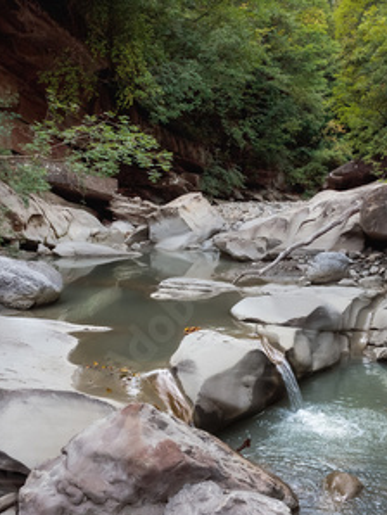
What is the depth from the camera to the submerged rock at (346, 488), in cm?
336.7
